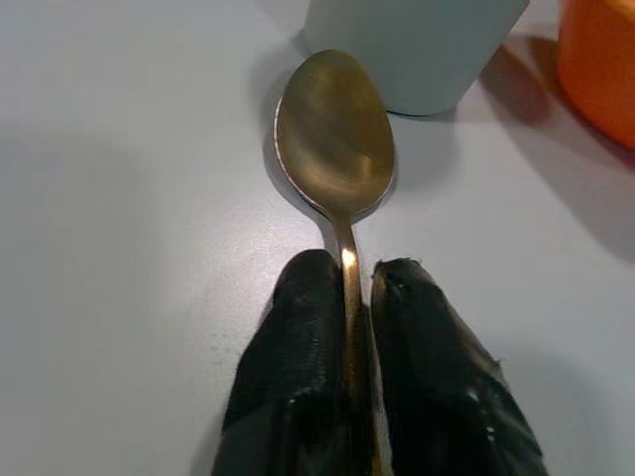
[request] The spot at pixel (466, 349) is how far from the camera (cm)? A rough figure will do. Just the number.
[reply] 6
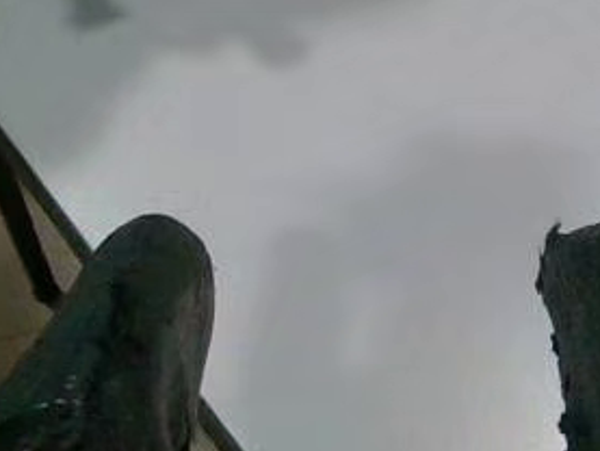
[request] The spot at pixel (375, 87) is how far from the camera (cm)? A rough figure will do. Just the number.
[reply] 24
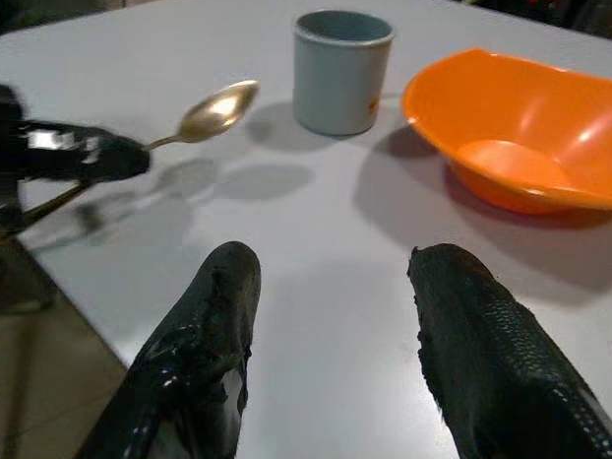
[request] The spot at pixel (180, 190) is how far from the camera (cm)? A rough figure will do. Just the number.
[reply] 30
